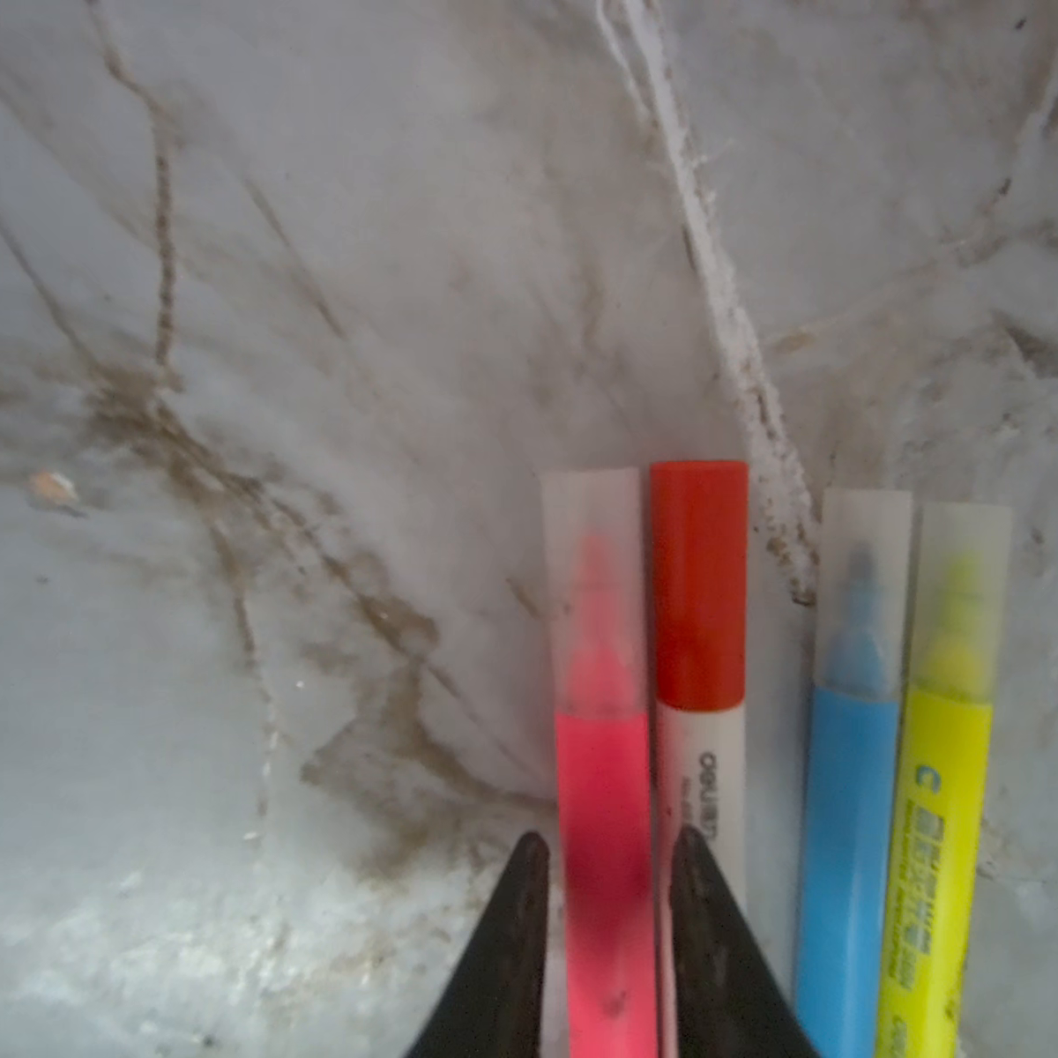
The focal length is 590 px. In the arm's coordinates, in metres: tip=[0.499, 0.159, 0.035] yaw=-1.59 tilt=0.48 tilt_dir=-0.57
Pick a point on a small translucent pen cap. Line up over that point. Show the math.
Small translucent pen cap: at (868, 516)
Going straight down, the gripper lands at: (616, 864)
Offset right in the image: about 0.048 m
Offset up in the image: about 0.052 m
Image right, in the arm's axes = (cos(yaw), sin(yaw)) = (cos(-1.59), sin(-1.59)) = (-0.019, -1.000)
Image up, in the arm's axes = (-sin(yaw), cos(yaw)) = (1.000, -0.019)
Move = offset right * image right + offset up * image up = 0.048 * (-0.019, -1.000) + 0.052 * (1.000, -0.019) = (0.051, -0.049) m
Target = tip + move = (0.499, 0.159) + (0.051, -0.049) = (0.550, 0.110) m
Length of the move = sqrt(0.051^2 + (-0.049)^2) = 0.071 m
Lined up before the move (within 0.02 m)? 0.071 >= 0.02, so no
